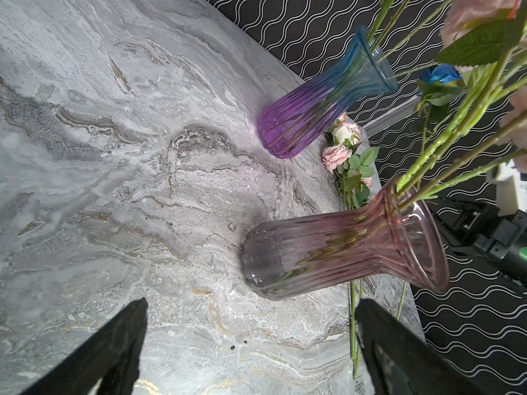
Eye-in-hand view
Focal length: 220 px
<question>Fingertip proximity: the purple vase near (302, 115) or the pink vase near (302, 254)?</question>
<answer>The pink vase</answer>
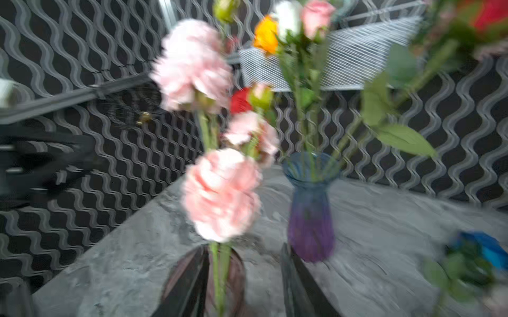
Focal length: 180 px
<question>Fingertip proximity: the pale pink bloom near (221, 203) or the purple-blue vase?</question>
<answer>The pale pink bloom</answer>
